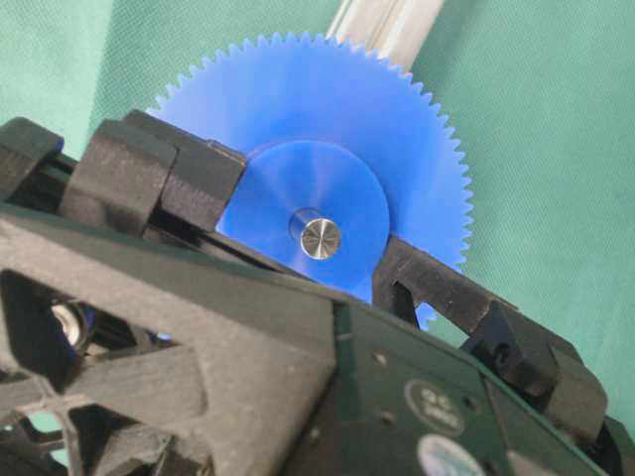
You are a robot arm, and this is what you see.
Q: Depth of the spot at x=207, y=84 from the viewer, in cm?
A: 17 centimetres
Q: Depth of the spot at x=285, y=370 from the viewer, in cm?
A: 9 centimetres
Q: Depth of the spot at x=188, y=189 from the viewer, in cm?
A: 12 centimetres
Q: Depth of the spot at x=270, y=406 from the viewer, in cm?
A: 9 centimetres
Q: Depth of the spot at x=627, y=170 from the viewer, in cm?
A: 24 centimetres
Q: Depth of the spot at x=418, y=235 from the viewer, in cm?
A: 18 centimetres
